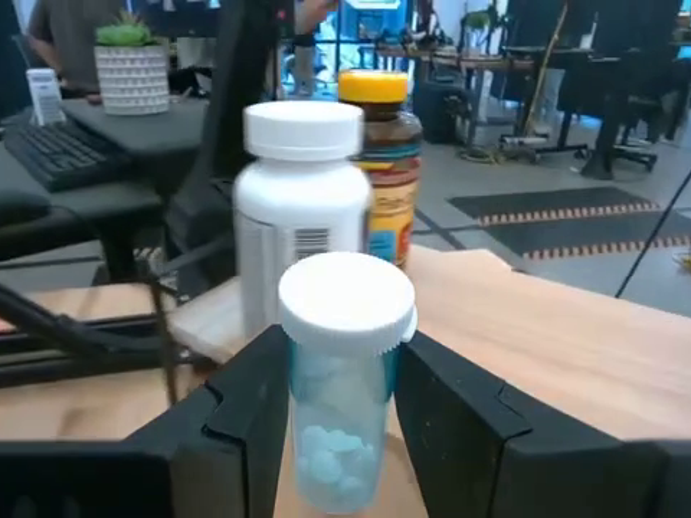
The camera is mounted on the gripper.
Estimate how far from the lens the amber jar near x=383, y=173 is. 303 mm
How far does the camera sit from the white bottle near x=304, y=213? 196 mm
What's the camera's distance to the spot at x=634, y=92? 3853 mm
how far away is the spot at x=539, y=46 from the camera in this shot 4110 mm
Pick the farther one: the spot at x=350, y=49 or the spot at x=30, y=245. The spot at x=350, y=49
